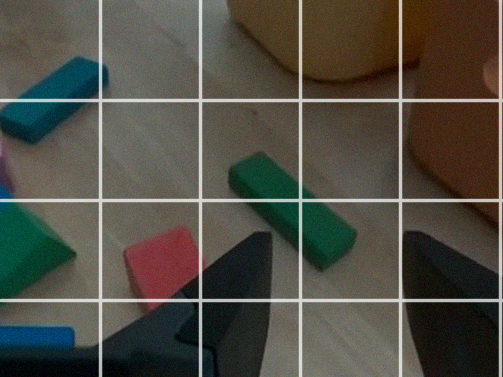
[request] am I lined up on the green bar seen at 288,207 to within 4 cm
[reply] No
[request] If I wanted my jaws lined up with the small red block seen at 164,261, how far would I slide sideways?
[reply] Roughly 6.5 cm left for the small red block seen at 164,261.
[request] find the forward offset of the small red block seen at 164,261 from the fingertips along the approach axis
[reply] Approximately 7.9 cm.
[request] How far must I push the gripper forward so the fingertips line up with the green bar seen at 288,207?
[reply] Around 12.6 cm to go.
